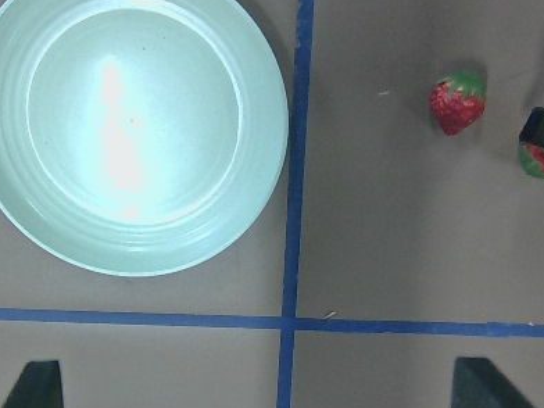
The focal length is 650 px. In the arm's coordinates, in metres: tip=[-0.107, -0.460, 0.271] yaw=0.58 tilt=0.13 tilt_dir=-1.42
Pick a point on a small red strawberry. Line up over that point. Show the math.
Small red strawberry: at (458, 95)
Where the gripper would land: (258, 144)
Gap right in the picture ≈ 0.115 m
Gap up in the picture ≈ 0.030 m
Picture right, in the arm's axes = (cos(yaw), sin(yaw)) = (cos(0.58), sin(0.58)) = (0.836, 0.548)
Picture up, in the arm's axes = (-sin(yaw), cos(yaw)) = (-0.548, 0.836)
Move = gap right × picture right + gap up × picture up = 0.115 × (0.836, 0.548) + 0.030 × (-0.548, 0.836) = (0.080, 0.088) m
Goal = tip + move = (-0.107, -0.460) + (0.080, 0.088) = (-0.027, -0.372) m
Distance to move = √(0.080² + 0.088²) = 0.119 m
Lined up before the move (within 0.02 m)? 0.119 ≥ 0.02, so no
